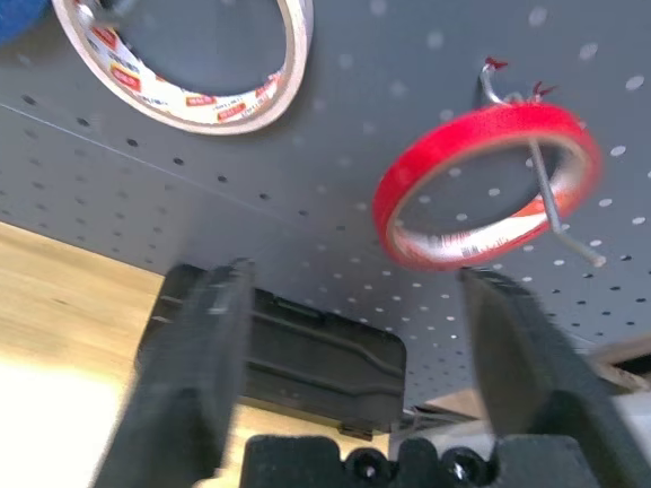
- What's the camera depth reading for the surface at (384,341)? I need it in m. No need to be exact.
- About 0.36 metres
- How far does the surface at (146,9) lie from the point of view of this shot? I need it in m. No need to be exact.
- About 0.16 metres
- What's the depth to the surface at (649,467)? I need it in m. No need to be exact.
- About 0.06 metres
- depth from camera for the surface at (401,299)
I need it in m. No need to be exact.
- About 0.32 metres
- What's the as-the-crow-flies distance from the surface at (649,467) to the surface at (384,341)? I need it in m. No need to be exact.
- About 0.30 metres
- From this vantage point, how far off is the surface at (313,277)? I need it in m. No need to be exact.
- About 0.31 metres
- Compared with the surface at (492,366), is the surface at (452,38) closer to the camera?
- No
